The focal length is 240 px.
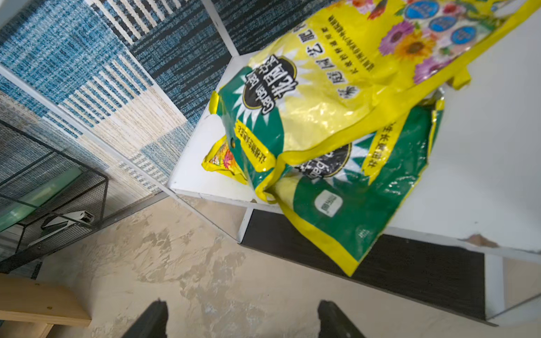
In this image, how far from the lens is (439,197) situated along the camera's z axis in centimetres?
14.2

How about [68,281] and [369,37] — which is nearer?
[369,37]

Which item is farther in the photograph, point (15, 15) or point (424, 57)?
point (15, 15)

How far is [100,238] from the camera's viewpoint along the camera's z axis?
550 mm

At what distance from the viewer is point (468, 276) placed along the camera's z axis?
0.258m

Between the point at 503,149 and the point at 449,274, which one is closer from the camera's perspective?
the point at 503,149

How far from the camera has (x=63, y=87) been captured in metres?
0.361

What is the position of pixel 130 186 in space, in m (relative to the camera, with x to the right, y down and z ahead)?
(-0.345, 0.040, 0.541)

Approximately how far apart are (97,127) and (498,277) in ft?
1.989

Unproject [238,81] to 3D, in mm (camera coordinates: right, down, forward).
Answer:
(-24, -59, 174)

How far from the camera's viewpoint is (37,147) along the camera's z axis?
1.343ft

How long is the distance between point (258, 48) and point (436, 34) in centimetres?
30.5

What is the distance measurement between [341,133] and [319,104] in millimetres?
19

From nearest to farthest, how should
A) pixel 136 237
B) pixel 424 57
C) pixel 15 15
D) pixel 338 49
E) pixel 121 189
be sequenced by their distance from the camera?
pixel 424 57, pixel 338 49, pixel 15 15, pixel 136 237, pixel 121 189

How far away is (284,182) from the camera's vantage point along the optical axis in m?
0.148

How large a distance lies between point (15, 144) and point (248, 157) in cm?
53.1

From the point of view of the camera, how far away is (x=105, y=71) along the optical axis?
0.362 meters

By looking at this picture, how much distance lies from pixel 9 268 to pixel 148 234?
0.353 metres

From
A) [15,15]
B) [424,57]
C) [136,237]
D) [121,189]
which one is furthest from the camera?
[121,189]

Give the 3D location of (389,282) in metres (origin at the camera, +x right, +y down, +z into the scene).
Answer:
(0.132, 0.120, 0.278)

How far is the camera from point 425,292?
0.859 ft

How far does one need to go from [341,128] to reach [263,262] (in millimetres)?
274

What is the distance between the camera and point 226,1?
34.0cm
